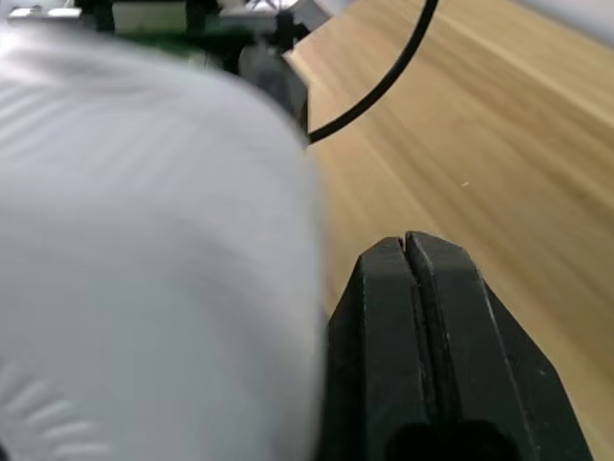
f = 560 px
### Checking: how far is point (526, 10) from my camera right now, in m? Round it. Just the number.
0.49

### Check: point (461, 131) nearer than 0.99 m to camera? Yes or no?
Yes

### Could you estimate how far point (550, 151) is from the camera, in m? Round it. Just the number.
0.38

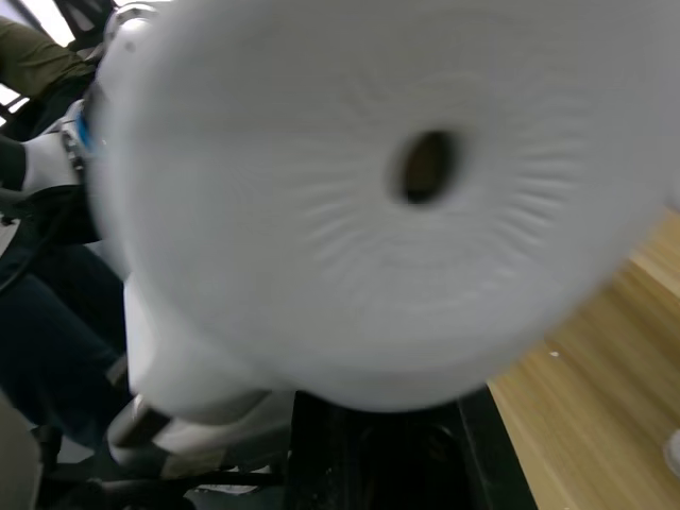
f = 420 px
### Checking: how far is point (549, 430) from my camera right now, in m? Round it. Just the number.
0.28

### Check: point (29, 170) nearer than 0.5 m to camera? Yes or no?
Yes

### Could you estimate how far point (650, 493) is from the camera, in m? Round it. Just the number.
0.24

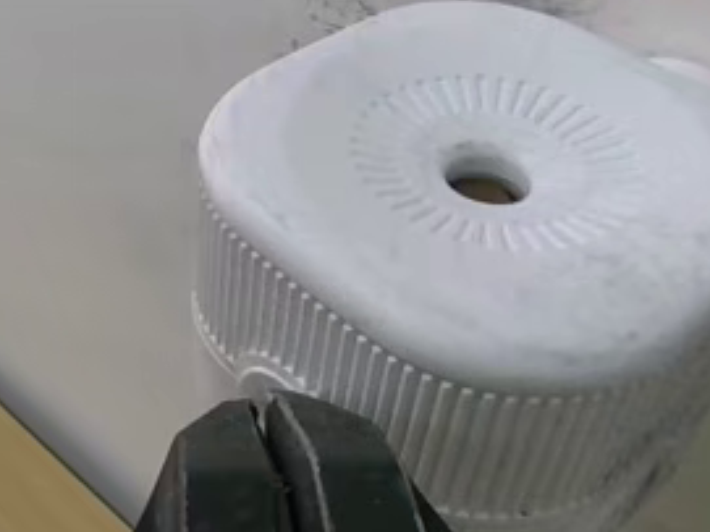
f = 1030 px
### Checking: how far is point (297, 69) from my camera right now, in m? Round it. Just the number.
0.12

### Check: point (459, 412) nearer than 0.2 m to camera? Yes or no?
Yes

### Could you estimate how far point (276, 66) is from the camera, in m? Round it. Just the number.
0.12

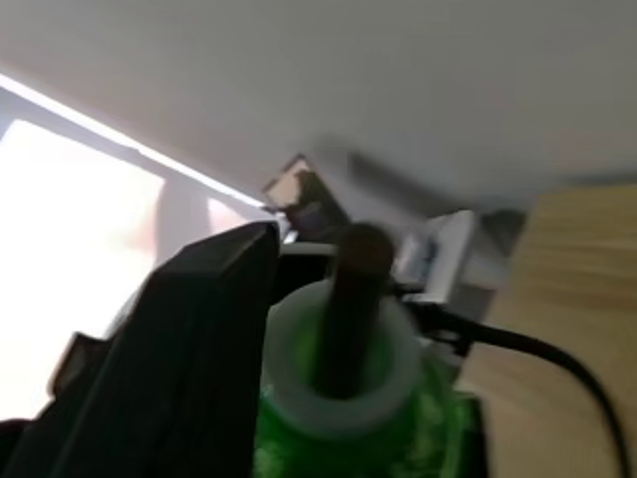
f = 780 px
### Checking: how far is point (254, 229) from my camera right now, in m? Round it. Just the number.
0.10

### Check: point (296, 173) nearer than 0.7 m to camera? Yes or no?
No

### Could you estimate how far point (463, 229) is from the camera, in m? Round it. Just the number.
0.95

